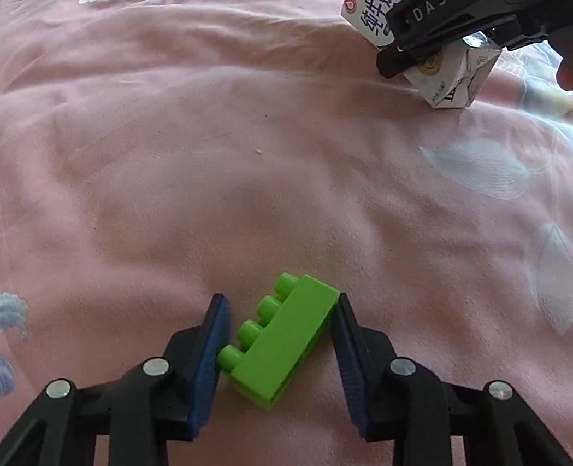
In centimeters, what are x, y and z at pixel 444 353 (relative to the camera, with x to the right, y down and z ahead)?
(6.3, 4.8, 11.7)

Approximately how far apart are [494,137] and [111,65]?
26.5 cm

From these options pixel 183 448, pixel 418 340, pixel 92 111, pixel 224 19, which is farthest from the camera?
pixel 224 19

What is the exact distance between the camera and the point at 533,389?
104mm

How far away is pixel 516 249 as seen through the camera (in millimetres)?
134

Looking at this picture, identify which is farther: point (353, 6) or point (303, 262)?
point (353, 6)

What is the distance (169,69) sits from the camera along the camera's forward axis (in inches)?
7.61

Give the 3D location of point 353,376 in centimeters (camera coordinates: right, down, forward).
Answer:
(1.8, 3.8, 8.1)

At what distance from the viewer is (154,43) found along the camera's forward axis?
0.682 feet

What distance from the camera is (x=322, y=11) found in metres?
0.234

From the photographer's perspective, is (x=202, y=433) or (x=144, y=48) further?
(x=144, y=48)

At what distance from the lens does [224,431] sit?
0.100 meters

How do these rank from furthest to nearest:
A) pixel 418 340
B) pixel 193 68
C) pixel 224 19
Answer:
pixel 224 19 > pixel 193 68 > pixel 418 340

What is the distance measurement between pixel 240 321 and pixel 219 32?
20.1 centimetres

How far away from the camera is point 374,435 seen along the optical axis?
6.2cm

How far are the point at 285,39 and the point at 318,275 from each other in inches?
6.69

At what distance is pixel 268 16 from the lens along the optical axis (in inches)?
8.61

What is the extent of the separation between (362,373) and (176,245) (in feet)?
0.291

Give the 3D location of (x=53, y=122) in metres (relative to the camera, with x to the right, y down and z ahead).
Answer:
(-0.148, -0.069, 0.166)

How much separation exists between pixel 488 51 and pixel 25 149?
27.3 cm

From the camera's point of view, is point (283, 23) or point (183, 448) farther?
point (283, 23)

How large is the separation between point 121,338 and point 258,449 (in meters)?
0.064

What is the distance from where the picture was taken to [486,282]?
12.9 centimetres
